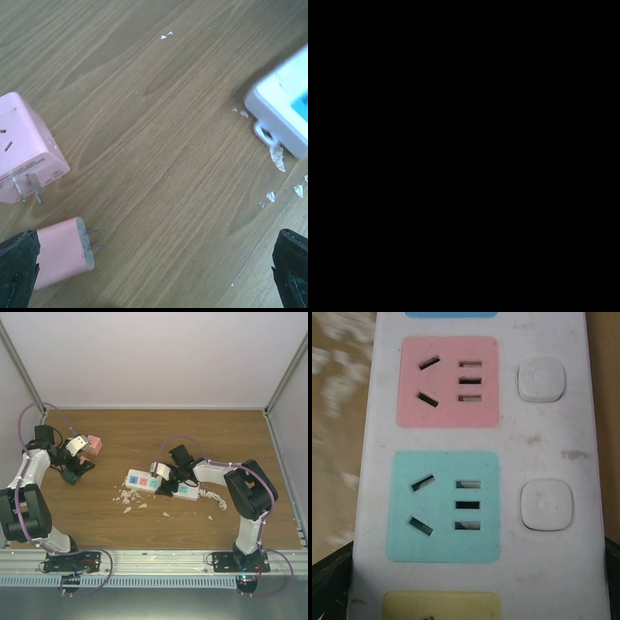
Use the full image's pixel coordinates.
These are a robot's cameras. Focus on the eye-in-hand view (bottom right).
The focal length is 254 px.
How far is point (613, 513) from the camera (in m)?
0.106
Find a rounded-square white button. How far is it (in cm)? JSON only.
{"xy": [545, 505], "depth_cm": 7.4}
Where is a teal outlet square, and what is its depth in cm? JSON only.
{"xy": [443, 507], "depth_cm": 7.4}
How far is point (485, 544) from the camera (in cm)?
7.2
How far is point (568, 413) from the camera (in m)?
0.080
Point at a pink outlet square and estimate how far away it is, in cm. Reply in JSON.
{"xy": [449, 380], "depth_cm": 8.1}
